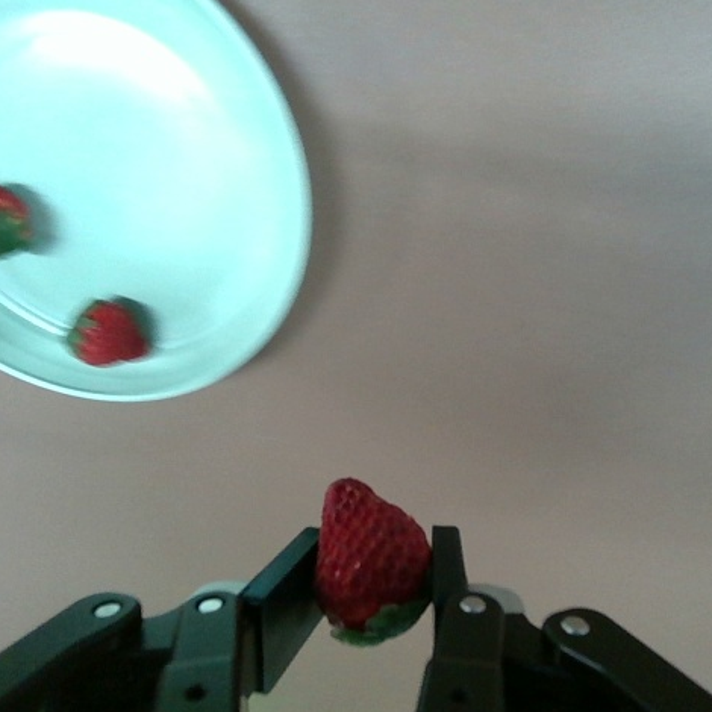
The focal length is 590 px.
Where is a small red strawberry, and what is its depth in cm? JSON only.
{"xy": [106, 335], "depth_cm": 26.8}
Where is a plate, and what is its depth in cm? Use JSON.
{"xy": [126, 108], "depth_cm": 24.8}
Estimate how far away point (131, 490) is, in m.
0.344
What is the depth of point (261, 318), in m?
0.271
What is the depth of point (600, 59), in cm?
24.1
